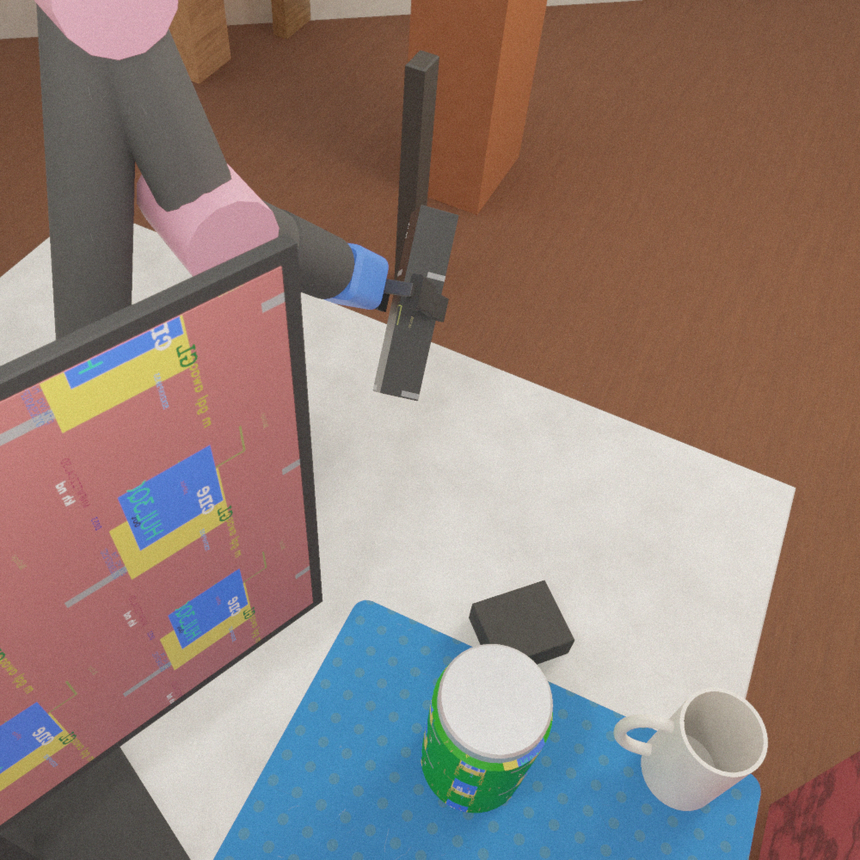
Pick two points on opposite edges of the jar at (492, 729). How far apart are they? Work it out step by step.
Real span ≈ 8.4 cm
Endpoints: (427, 716), (545, 741)
Span in the image = √((545 − 427)² + (741 − 716)²) = 121 px
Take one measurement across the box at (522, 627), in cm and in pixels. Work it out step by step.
Real span ≈ 7.9 cm
Endpoints: (479, 642), (562, 614)
Span in the image = √((562 − 479)² + (642 − 614)²) = 88 px
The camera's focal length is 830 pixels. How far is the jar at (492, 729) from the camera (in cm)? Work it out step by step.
Depth = focal length × real span ÷ span in the image = 830 × 8.4 ÷ 121 = 57.6 cm
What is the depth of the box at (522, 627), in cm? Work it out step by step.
Depth = focal length × real span ÷ span in the image = 830 × 7.9 ÷ 88 = 74.5 cm
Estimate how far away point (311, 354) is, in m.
0.958
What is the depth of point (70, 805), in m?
0.645
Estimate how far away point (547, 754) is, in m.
0.704
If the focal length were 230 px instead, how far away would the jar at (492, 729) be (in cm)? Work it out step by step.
Depth = focal length × real span ÷ span in the image = 230 × 8.4 ÷ 121 = 16.0 cm
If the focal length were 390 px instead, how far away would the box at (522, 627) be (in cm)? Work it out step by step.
Depth = focal length × real span ÷ span in the image = 390 × 7.9 ÷ 88 = 35.0 cm
